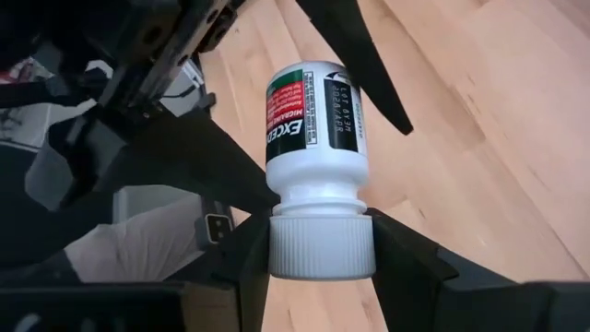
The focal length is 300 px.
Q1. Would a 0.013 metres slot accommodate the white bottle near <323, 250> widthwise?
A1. no

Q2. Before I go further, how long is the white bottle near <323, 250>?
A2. ~7 centimetres

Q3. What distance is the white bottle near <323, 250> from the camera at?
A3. ~8 centimetres

